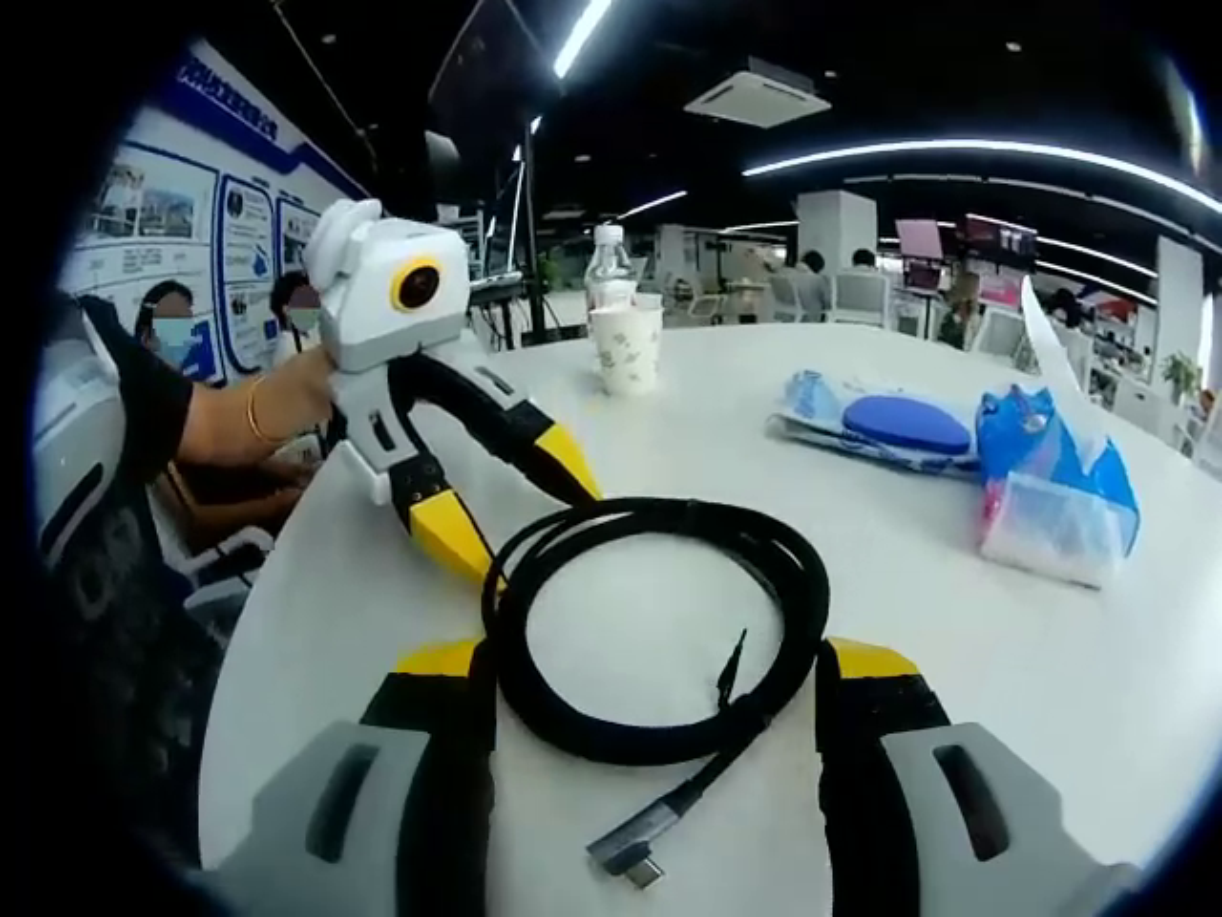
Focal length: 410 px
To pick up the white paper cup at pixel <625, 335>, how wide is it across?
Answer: 57 mm
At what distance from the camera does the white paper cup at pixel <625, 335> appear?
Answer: 366 mm
